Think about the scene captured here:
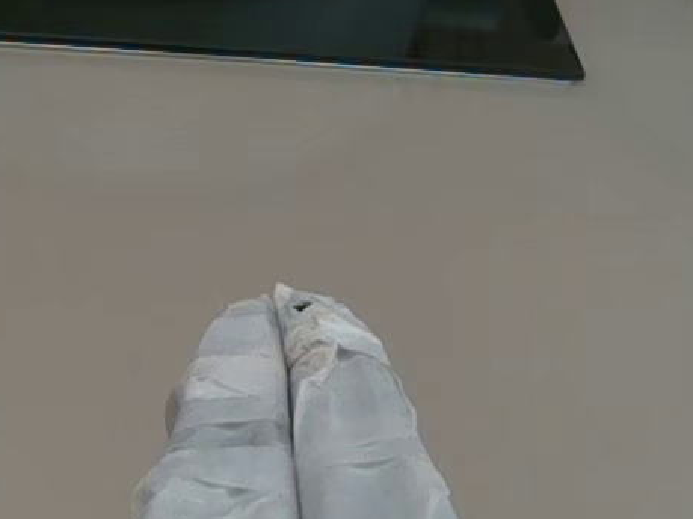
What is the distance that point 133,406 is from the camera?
0.277 meters

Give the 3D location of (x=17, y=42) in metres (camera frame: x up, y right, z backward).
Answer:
(0.088, -0.133, -0.390)

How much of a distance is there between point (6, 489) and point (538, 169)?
23.1 centimetres

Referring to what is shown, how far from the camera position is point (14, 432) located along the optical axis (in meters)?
0.263

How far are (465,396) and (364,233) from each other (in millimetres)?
74

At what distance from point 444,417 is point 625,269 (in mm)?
99

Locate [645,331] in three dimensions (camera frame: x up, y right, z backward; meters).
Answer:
(-0.024, 0.096, -0.334)

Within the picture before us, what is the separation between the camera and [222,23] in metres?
0.418

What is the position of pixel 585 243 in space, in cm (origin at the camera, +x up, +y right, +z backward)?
(0.4, 8.2, -36.0)

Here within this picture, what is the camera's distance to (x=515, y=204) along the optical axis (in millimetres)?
369

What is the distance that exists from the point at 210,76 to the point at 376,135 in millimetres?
71

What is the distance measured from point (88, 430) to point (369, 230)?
0.415ft

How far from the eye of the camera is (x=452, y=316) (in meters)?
0.324

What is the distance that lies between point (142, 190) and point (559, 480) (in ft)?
0.556

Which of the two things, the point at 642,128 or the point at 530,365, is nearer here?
the point at 530,365

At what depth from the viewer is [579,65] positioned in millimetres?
434

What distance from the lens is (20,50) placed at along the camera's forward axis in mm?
387

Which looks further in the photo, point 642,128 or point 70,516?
point 642,128

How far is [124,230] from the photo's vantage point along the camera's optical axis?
32.7 centimetres

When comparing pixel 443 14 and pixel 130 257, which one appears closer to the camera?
pixel 130 257

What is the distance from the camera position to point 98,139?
0.357 metres
